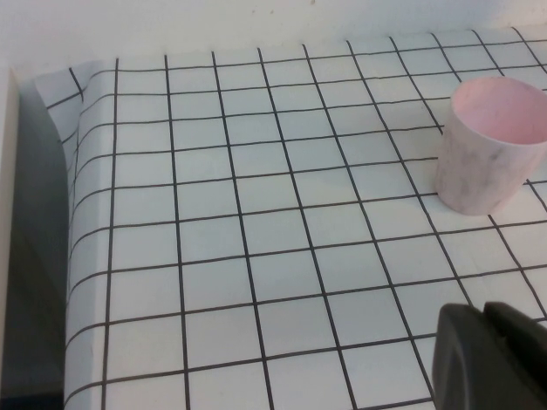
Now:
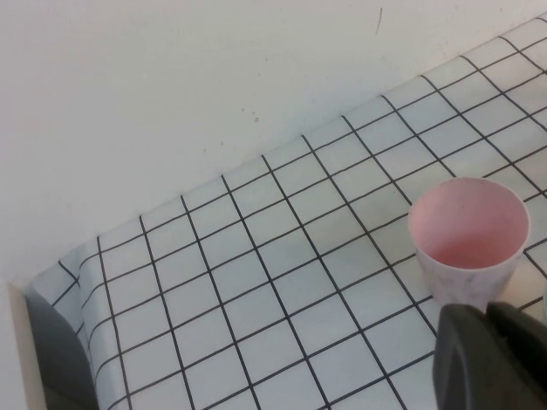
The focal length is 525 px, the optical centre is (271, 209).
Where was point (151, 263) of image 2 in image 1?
[166, 94]
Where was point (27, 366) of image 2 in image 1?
[8, 144]
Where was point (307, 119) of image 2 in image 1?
[357, 24]
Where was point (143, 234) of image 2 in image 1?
[165, 69]
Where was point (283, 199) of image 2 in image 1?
[313, 83]
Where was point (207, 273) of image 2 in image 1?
[221, 118]
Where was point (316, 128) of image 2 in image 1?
[361, 38]
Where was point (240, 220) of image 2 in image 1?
[266, 87]
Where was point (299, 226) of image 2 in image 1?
[323, 108]
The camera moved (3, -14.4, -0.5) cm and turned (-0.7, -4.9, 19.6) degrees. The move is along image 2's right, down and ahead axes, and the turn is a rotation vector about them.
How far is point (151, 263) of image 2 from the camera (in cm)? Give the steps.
Same point in image 1: (166, 94)
Lens distortion: small
Corrected for the turn = (166, 94) rotated by (0.7, 4.9, -19.6) degrees = (178, 123)
Parallax in y = 123 - 263 = -140 px
Pixels from centre = 123 - 209 = -86 px
Depth = (focal length × move down - pixels from centre × move ahead) / parallax = (525 × (-14.4) - (-86) × (-0.5)) / (-140) = (-7560 - 43) / (-140) = -7603 / (-140) = 54.3 cm
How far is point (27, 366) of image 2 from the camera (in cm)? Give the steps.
Same point in image 1: (8, 144)
Lens distortion: small
Corrected for the turn = (8, 144) rotated by (0.7, 4.9, -19.6) degrees = (54, 221)
Parallax in y = 221 - 366 = -145 px
Pixels from centre = 221 - 209 = 12 px
Depth = (focal length × move down - pixels from centre × move ahead) / parallax = (525 × (-14.4) - 12 × (-0.5)) / (-145) = (-7560 - (-6)) / (-145) = -7554 / (-145) = 52.1 cm
